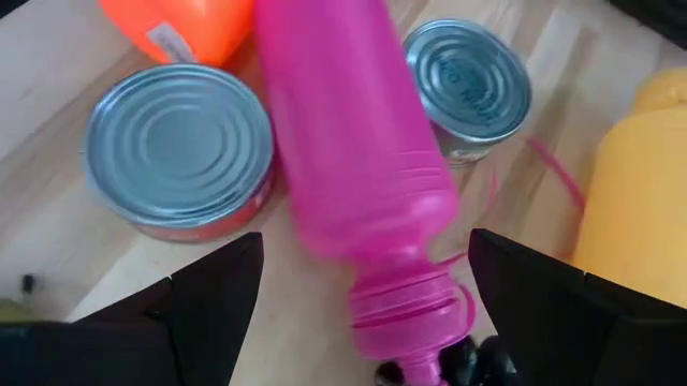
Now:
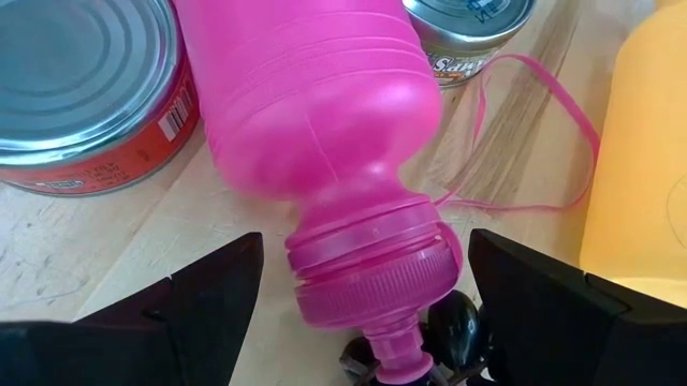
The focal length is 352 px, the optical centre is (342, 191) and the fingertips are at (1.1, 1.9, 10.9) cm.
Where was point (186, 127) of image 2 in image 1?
[267, 196]
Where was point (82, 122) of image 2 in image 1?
[206, 198]
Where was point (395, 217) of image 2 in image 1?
[423, 285]
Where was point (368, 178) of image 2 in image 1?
[405, 256]
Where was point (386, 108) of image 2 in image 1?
[419, 213]
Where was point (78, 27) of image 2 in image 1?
[207, 131]
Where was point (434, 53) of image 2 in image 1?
[450, 147]
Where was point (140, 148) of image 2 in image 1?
[240, 215]
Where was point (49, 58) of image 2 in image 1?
[187, 152]
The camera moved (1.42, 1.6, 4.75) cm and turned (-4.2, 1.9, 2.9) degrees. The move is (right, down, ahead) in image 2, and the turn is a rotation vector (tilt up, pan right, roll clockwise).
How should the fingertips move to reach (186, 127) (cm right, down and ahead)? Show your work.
In image 1: (267, 196)
Lens distortion: small
Corrected for the turn = (267, 196) rotated by (4.2, -1.9, -2.9) degrees = (254, 174)
Disparity in x = 254 - 186 = 68 px
Pixels from centre = 254 - 342 = -88 px
Depth = (focal length · move right - pixels from centre · move ahead) / disparity = (352 · 1.42 - (-88) · 4.75) / 68 = (499.84 - (-418)) / 68 = 917.84 / 68 = 13.5 cm
Right of the camera = (x - centre x) · depth / focal length = (186 - 342) · 13.5 / 352 = -6.0 cm
Down from the camera = (y - centre y) · depth / focal length = (127 - 191) · 13.5 / 352 = -2.5 cm
From the fingertips = (right, down, depth) - fingertips = (-6.0, -2.5, 13.5) - (1.1, 1.9, 10.9) = (-7.1, -4.4, 2.6) cm
Between the fingers? no
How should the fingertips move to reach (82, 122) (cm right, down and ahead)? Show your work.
In image 1: (206, 198)
Lens distortion: small
Corrected for the turn = (206, 198) rotated by (4.2, -1.9, -2.9) degrees = (192, 179)
Disparity in x = 192 - 82 = 110 px
Pixels from centre = 192 - 342 = -150 px
Depth = (focal length · move right - pixels from centre · move ahead) / disparity = (352 · 1.42 - (-150) · 4.75) / 110 = (499.84 - (-712.5)) / 110 = 1212.34 / 110 = 11.0 cm
Right of the camera ≈ -8.3 cm
Down from the camera ≈ -2.2 cm
From the fingertips = (right, down, depth) - fingertips = (-8.3, -2.2, 11.0) - (1.1, 1.9, 10.9) = (-9.4, -4.1, 0.1) cm
Between the fingers? no
